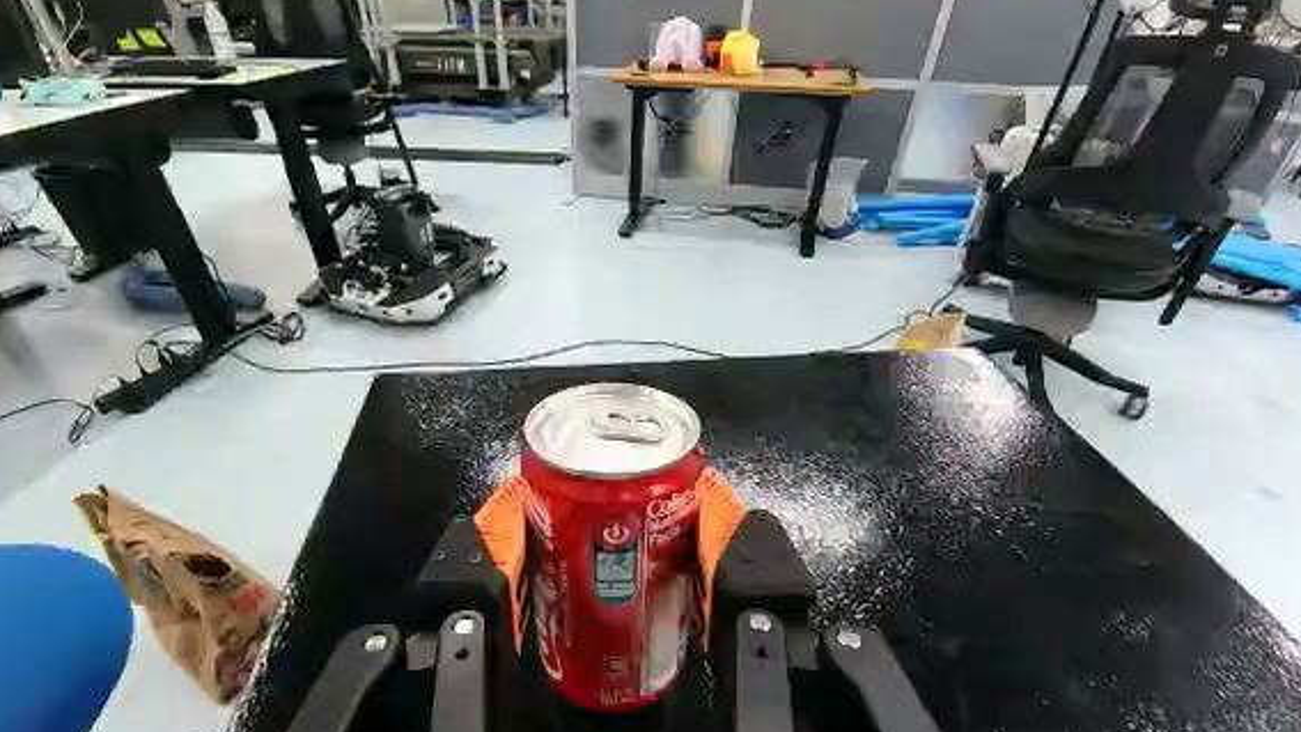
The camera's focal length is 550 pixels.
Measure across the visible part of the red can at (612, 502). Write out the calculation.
Actual size ≈ 11.2 cm
Edge pixels: (612, 384), (612, 710)
Apparent size = 710 − 384 = 326 px
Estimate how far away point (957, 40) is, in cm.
243.8
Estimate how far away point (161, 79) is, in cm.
148.8
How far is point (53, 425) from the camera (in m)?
1.549
